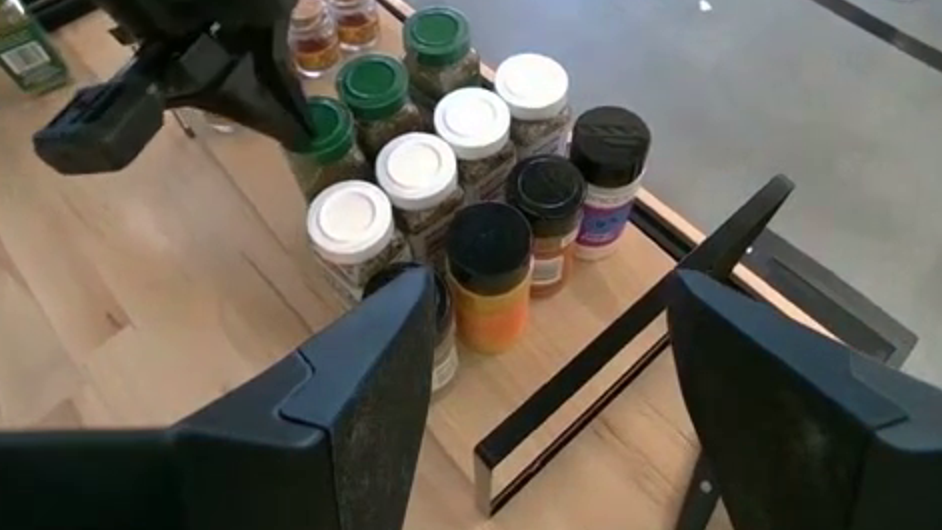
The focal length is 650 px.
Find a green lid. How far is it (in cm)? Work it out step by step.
Location: (435, 39)
Edges: (405, 36), (469, 36)
Size in the image = 469 - 405 = 64 px
Real size ≈ 4.1 cm
Depth = focal length * real size / size in the image = 650 * 4.1 / 64 = 41.6 cm
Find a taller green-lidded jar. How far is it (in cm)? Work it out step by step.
Location: (373, 83)
Edges: (353, 113), (406, 90)
Size in the image = sqrt((406 - 353)^2 + (113 - 90)^2) = 58 px
Real size ≈ 3.4 cm
Depth = focal length * real size / size in the image = 650 * 3.4 / 58 = 38.1 cm
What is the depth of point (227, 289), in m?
0.482
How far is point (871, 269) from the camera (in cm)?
137.0
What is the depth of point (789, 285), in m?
0.779
